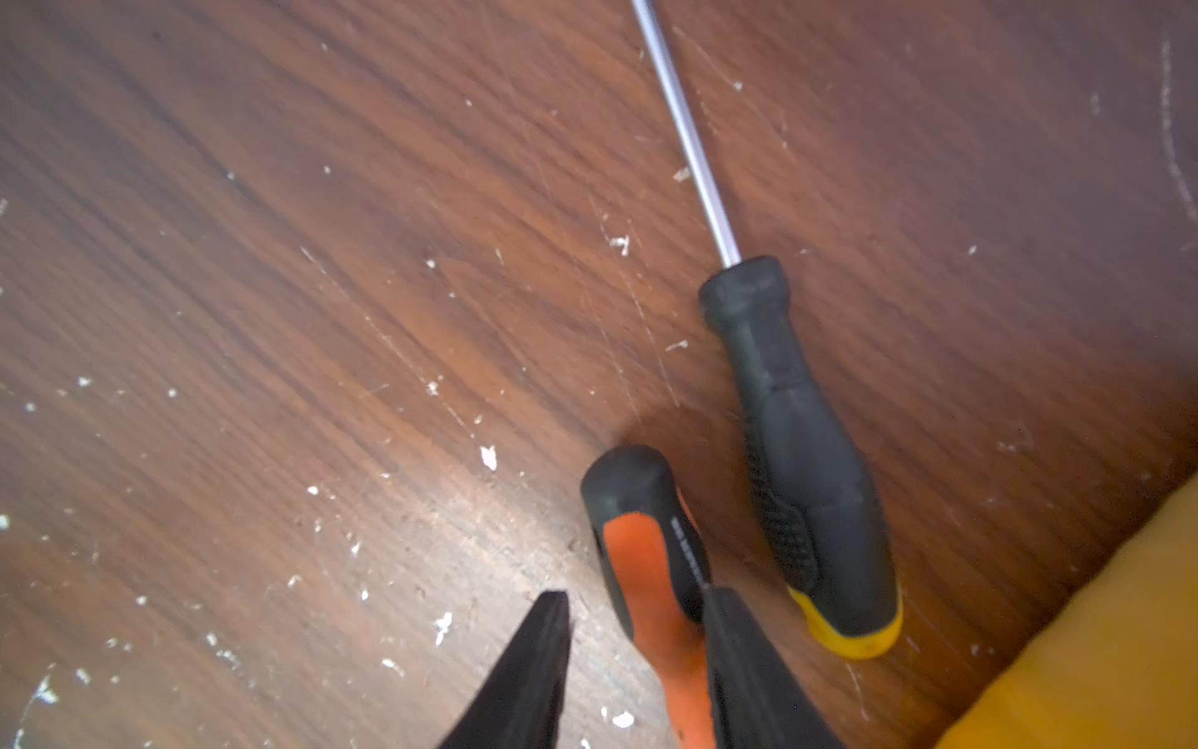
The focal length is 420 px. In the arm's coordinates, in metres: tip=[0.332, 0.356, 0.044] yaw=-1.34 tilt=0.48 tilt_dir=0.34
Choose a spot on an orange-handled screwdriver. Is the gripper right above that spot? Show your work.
Orange-handled screwdriver: pixel (648, 565)
Spot straight below the gripper: (620, 616)
Gap right in the image ≈ 0.007 m
Gap up in the image ≈ 0.012 m
Image right, in the arm's axes = (cos(yaw), sin(yaw)) = (cos(-1.34), sin(-1.34)) = (0.229, -0.973)
Image up, in the arm's axes = (-sin(yaw), cos(yaw)) = (0.973, 0.229)
Move = gap right × image right + gap up × image up = 0.007 × (0.229, -0.973) + 0.012 × (0.973, 0.229) = (0.013, -0.004) m
Goal = tip + move = (0.332, 0.356) + (0.013, -0.004) = (0.345, 0.352) m
Distance to move = √(0.013² + (-0.004)²) = 0.014 m
Lined up (within 0.02 m)? 0.014 < 0.02, so yes
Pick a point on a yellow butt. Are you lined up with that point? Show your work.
Yellow butt: pixel (860, 642)
Spot straight below the gripper: (620, 616)
Gap right in the image ≈ 0.054 m
Gap up in the image ≈ -0.003 m
Image right, in the arm's axes = (cos(yaw), sin(yaw)) = (cos(-1.34), sin(-1.34)) = (0.229, -0.973)
Image up, in the arm's axes = (-sin(yaw), cos(yaw)) = (0.973, 0.229)
Move = gap right × image right + gap up × image up = 0.054 × (0.229, -0.973) + (-0.003) × (0.973, 0.229) = (0.009, -0.053) m
Goal = tip + move = (0.332, 0.356) + (0.009, -0.053) = (0.341, 0.303) m
Distance to move = √(0.009² + (-0.053)²) = 0.054 m
Lined up (within 0.02 m)? 0.054 ≥ 0.02, so no
